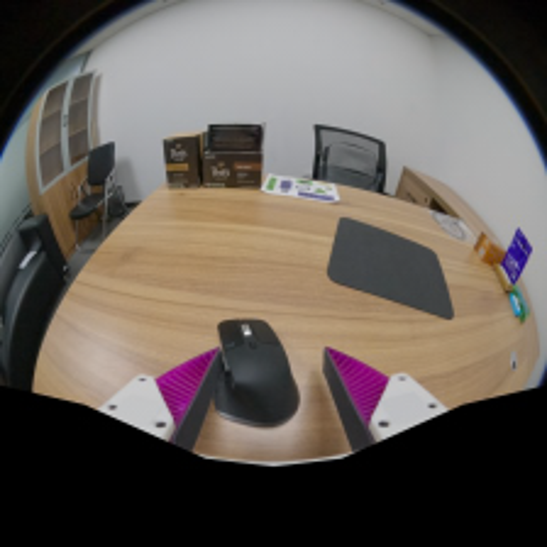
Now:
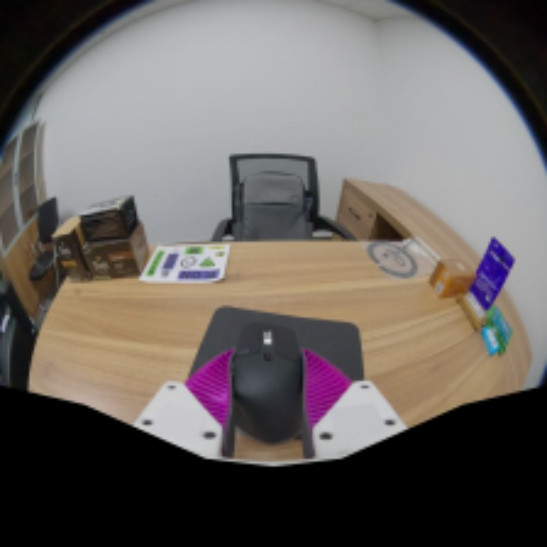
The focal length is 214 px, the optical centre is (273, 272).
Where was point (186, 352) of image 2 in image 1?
[325, 239]
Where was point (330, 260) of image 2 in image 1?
[409, 212]
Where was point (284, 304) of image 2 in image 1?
[386, 226]
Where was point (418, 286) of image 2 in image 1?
[467, 248]
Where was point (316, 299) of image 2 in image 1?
[406, 230]
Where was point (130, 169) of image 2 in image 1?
[201, 125]
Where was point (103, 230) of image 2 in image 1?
[234, 141]
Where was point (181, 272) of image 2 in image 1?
[300, 192]
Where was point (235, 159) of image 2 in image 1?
[319, 129]
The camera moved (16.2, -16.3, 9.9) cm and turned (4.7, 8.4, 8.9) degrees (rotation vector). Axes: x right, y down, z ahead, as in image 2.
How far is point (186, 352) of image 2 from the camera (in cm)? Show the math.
Match in image 1: (325, 239)
Lens distortion: too large to triangulate
Estimated depth ~ 29.6 cm
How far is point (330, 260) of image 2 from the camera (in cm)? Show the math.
Match in image 1: (409, 212)
Lens distortion: too large to triangulate
Estimated depth ~ 51.1 cm
